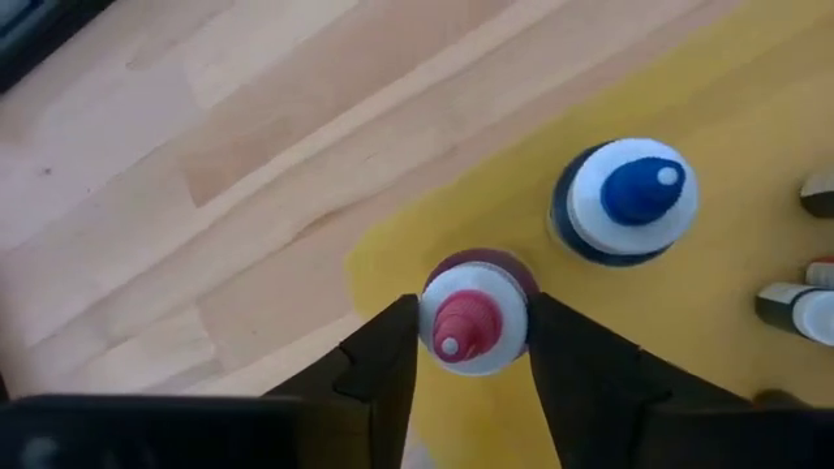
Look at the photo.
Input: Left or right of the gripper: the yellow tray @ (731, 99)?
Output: right
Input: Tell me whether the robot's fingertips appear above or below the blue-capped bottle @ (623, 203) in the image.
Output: below
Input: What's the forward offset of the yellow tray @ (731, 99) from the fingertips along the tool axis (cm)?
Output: 9.7 cm
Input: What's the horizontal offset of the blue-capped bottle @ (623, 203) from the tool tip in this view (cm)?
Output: 3.6 cm right
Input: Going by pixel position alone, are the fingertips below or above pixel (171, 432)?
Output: above
